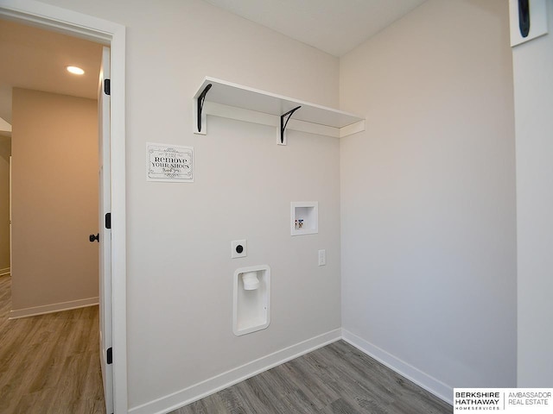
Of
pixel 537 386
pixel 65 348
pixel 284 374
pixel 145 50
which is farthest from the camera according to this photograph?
pixel 65 348

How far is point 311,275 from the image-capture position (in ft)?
6.94

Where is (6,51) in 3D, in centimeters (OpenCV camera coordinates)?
(-234, -135, 209)

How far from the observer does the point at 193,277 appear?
1.58m

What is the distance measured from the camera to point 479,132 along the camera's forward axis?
4.60ft

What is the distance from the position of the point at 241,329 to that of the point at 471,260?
157 centimetres

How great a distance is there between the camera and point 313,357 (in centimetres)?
200

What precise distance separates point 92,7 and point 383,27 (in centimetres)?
193

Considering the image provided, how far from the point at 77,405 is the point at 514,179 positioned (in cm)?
290

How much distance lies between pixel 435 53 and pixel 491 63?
1.17ft

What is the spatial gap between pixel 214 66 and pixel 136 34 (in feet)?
1.53

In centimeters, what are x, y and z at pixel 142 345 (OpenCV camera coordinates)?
(-79, 82, 143)

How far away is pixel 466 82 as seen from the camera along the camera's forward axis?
1.45 meters

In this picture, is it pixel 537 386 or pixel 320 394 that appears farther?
pixel 320 394

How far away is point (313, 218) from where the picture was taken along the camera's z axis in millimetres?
2137

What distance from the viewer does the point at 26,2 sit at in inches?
45.4

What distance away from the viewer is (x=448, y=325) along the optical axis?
1541 mm

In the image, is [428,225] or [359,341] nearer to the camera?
[428,225]

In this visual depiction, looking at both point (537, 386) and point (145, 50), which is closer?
point (537, 386)

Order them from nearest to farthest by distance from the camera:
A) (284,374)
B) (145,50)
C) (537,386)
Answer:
1. (537,386)
2. (145,50)
3. (284,374)

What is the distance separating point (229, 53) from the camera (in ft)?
5.63

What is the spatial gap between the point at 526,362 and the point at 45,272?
4.28 m

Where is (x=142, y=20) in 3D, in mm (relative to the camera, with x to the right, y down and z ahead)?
(-791, -1101, 1423)
